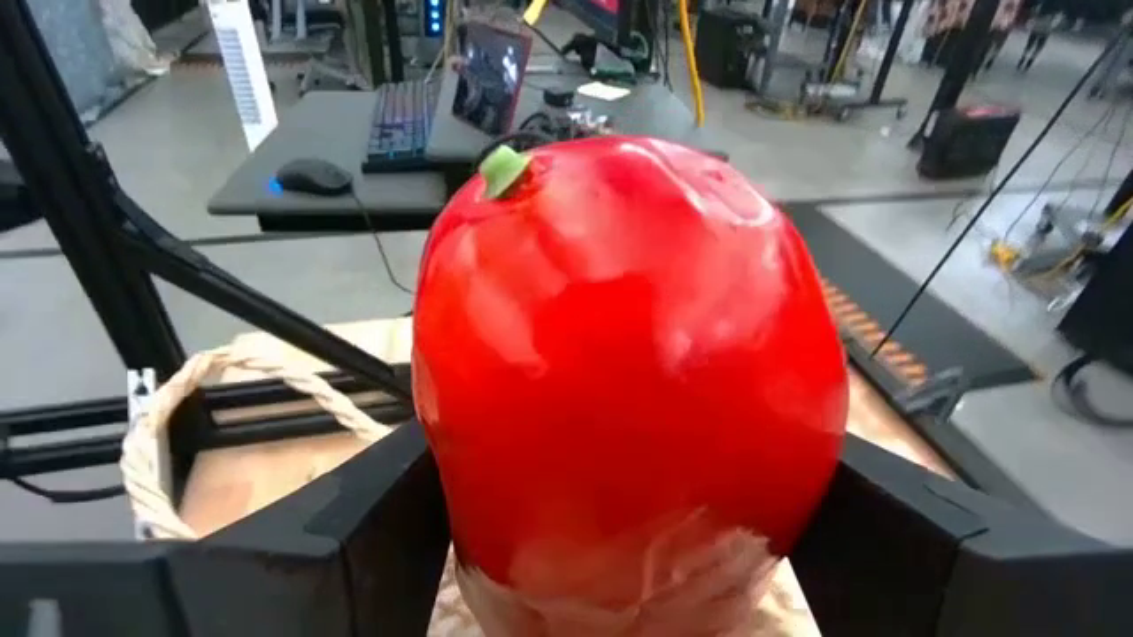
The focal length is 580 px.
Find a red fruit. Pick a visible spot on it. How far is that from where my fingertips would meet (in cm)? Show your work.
Where the fingertips would meet: at (617, 420), depth: about 10.9 cm
Red fruit: at (631, 363), depth: about 6.4 cm
Ahead = object depth - fingertip depth = 6.4 - 10.9 = -4.5 cm
Right of the fingertips: about -0.3 cm
Down from the fingertips: about -1.4 cm
Straight-line distance = sqrt(ahead^2 + right^2 + down^2) = sqrt((-4.5)^2 + (-0.3)^2 + (-1.4)^2) = 4.7 cm
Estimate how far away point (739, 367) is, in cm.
6.5
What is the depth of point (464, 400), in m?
0.069
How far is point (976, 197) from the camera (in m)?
3.296
